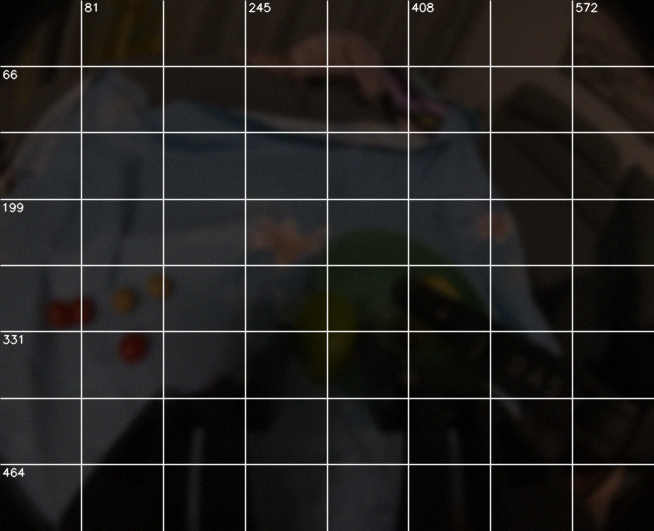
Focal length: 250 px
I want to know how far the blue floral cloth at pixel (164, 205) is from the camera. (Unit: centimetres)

29.3 cm

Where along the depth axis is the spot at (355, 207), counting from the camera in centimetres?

44.4 cm

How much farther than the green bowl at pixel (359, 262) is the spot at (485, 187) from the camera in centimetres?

31.0 cm

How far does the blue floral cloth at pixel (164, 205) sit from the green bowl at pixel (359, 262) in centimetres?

28.0 cm

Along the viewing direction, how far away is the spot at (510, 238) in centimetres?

50.4 cm

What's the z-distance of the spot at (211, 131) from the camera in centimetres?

41.5 cm

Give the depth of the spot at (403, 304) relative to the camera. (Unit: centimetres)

12.9 cm

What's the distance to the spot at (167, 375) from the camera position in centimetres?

17.0 cm

